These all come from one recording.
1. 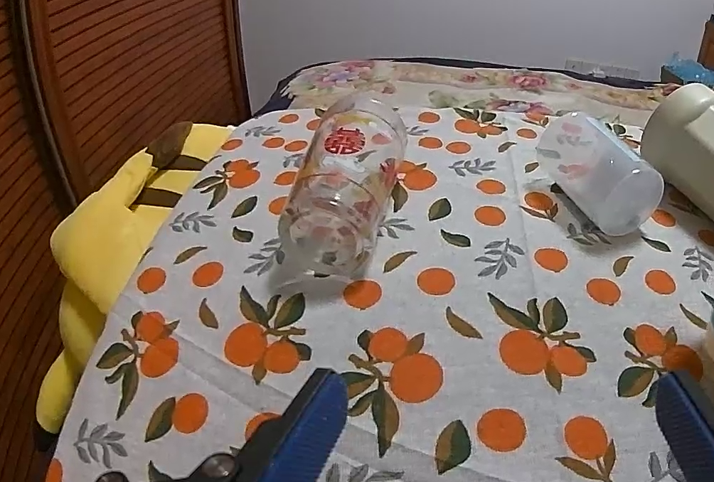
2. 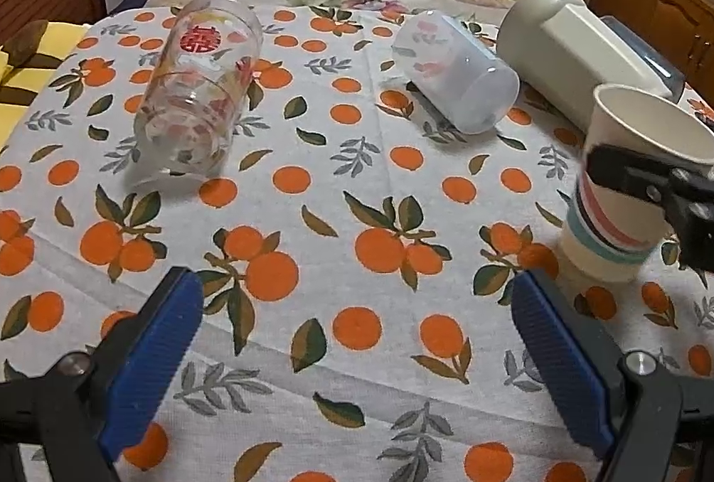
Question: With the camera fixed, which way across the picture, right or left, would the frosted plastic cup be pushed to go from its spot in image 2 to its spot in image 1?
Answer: right

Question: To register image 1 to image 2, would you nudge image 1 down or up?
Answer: up

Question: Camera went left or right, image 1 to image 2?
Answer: right

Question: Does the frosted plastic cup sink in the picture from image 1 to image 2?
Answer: no

